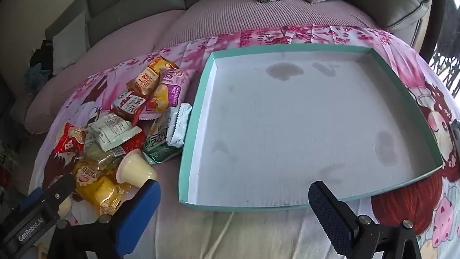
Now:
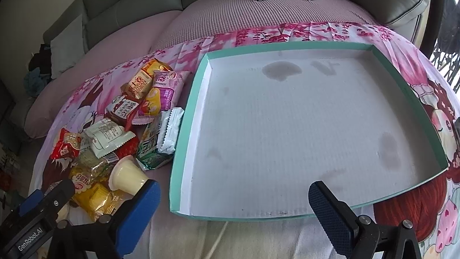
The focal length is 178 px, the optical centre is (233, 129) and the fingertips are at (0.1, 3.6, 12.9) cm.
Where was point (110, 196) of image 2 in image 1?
[116, 189]
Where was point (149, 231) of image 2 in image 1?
[155, 223]
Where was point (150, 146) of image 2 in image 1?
[158, 140]
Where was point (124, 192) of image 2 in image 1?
[130, 185]
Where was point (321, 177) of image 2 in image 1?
[321, 171]
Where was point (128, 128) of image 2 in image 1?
[135, 123]
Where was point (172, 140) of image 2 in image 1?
[181, 134]
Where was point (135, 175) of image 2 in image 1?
[143, 169]
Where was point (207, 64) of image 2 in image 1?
[213, 63]
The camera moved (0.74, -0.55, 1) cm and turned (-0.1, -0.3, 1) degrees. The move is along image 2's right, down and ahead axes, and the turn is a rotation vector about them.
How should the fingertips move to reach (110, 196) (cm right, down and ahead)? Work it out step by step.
Same point in image 1: (116, 189)
Lens distortion: too large to triangulate
Depth by eye ≈ 16.5 cm
Right of the camera ≈ -14.7 cm
Down from the camera ≈ 8.1 cm
Offset = (right, down, depth) - fingertips = (-14.7, 8.1, 16.5) - (0.1, 3.6, 12.9) = (-14.8, 4.5, 3.6) cm
Would the fingertips close on that exact spot? no
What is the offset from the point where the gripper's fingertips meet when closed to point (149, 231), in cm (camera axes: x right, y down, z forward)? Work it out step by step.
Same point in image 1: (155, 223)
Lens distortion: too large to triangulate
Depth by eye ≈ 14.6 cm
Right of the camera ≈ -8.6 cm
Down from the camera ≈ 10.4 cm
Offset = (right, down, depth) - fingertips = (-8.6, 10.4, 14.6) - (0.1, 3.6, 12.9) = (-8.7, 6.8, 1.7) cm
Would the fingertips close on that exact spot? no
